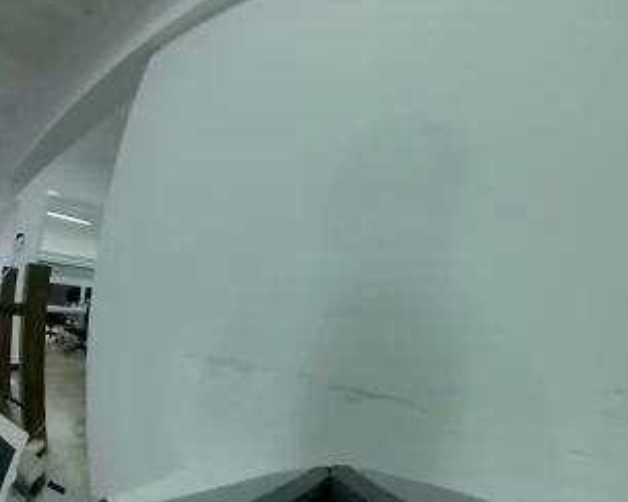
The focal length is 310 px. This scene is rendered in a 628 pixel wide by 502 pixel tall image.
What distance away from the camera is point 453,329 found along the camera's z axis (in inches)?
16.37

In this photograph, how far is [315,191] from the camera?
1.954 feet

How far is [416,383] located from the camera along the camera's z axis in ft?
1.379

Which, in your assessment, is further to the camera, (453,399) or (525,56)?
(525,56)

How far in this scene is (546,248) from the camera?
379 millimetres

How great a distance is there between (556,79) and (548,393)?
1.648 feet

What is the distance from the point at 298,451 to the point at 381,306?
302 mm

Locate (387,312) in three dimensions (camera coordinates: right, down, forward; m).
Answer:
(0.115, 0.095, 0.471)

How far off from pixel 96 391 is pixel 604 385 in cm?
132.2

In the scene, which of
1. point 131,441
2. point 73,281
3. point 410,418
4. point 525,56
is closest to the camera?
point 410,418

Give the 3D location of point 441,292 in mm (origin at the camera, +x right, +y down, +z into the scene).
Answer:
(189, 57, 439)

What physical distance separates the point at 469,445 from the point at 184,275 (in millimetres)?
692

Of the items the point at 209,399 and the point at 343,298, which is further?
the point at 209,399

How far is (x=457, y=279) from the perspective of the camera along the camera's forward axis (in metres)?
0.431

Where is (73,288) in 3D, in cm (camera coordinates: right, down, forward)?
(-432.2, 49.6, 485.5)

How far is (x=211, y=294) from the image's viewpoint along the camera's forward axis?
67.1cm

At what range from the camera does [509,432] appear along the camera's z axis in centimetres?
33.6

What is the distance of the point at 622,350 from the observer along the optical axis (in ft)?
0.957

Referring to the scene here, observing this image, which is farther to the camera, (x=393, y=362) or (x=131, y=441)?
(x=131, y=441)

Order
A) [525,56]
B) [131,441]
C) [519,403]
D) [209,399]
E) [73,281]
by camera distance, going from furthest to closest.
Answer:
[73,281] → [131,441] → [209,399] → [525,56] → [519,403]

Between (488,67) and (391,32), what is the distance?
23.0cm

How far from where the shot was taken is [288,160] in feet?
2.126

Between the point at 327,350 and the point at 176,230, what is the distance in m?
0.522
